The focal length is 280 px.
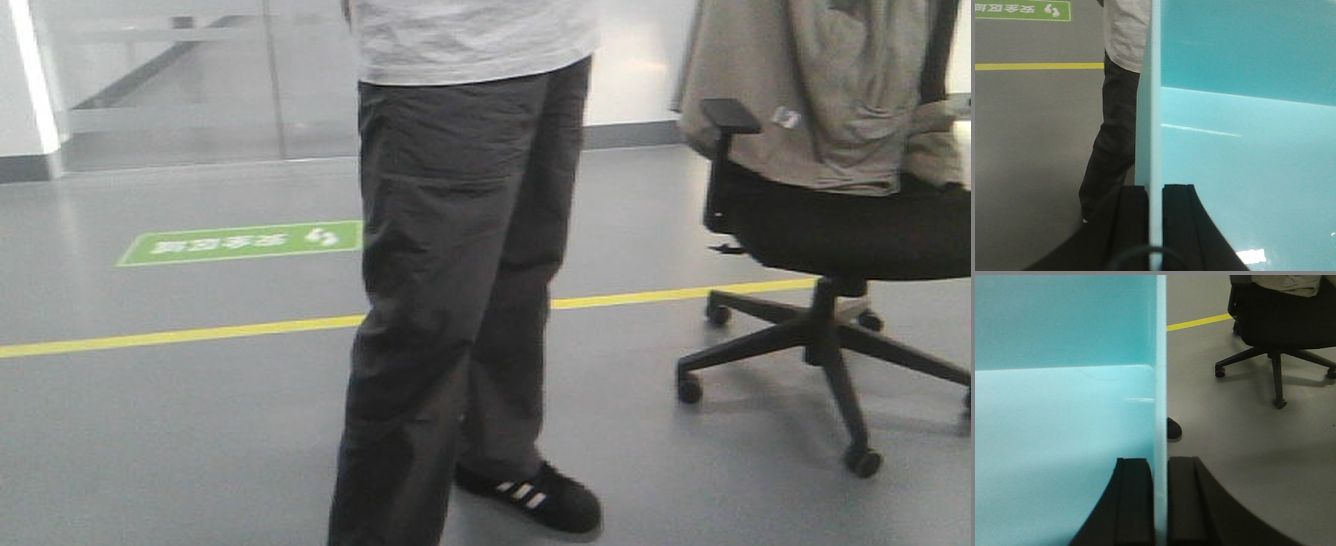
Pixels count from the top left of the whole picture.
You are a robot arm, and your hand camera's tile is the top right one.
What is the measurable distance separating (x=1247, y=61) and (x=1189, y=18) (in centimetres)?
6.3

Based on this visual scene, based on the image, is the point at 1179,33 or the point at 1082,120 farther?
the point at 1082,120

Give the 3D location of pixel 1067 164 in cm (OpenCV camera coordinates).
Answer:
(-41.3, 20.2, 140.6)

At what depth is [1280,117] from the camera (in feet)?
0.805

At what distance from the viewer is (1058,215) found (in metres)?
1.210

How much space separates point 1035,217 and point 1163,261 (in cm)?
126.8

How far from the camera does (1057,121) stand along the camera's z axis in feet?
5.186

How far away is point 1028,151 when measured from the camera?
4.639 ft

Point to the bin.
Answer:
(1245, 169)

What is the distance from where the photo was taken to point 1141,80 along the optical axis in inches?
8.26

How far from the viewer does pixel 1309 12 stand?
0.203 metres

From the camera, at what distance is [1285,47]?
0.667 ft

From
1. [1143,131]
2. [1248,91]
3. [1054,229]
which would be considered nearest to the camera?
[1143,131]

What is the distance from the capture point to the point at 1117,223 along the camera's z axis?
3.38 inches

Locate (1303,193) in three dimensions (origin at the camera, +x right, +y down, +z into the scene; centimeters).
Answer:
(12.0, 5.4, 21.8)

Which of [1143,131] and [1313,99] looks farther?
[1313,99]

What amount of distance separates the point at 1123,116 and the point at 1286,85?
1.790 feet

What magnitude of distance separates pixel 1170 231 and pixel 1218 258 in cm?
1.6
